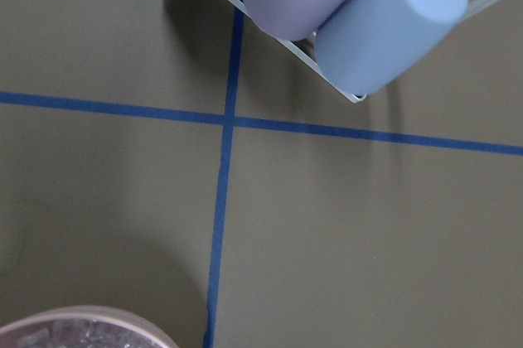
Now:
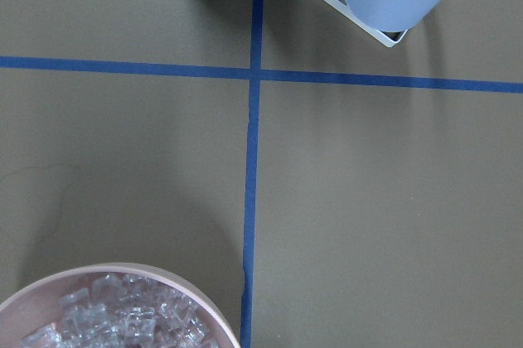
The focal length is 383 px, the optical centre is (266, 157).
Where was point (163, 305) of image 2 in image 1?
[126, 346]
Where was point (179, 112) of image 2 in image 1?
[152, 153]
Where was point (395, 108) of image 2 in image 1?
[357, 158]
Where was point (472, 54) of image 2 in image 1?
[427, 113]
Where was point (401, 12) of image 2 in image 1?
[366, 81]
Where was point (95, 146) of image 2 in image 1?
[65, 183]
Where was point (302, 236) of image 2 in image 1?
[265, 277]
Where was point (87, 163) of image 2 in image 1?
[55, 200]
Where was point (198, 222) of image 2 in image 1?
[165, 262]
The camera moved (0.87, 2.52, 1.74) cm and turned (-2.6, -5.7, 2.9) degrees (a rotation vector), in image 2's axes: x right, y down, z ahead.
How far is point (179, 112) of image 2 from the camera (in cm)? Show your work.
Same point in image 1: (152, 153)
Lens distortion: small
With the camera's turn undone = (152, 153) rotated by (2.6, 5.7, -2.9) degrees = (192, 141)
Disparity in y = 141 − 112 = 29 px
Pixels from centre = 141 − 157 = -16 px
Depth = (focal length × move down − pixels from centre × move ahead) / disparity = (383 × 2.52 − (-16) × 1.74) / 29 = (965.16 − (-27.84)) / 29 = 993 / 29 = 34.2 cm
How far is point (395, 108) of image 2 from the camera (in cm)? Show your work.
Same point in image 1: (357, 158)
Lens distortion: small
With the camera's turn undone = (357, 158) rotated by (2.6, 5.7, -2.9) degrees = (398, 135)
Disparity in y = 135 − 108 = 27 px
Pixels from centre = 135 − 157 = -22 px
Depth = (focal length × move down − pixels from centre × move ahead) / disparity = (383 × 2.52 − (-22) × 1.74) / 27 = (965.16 − (-38.28)) / 27 = 1003.44 / 27 = 37.2 cm
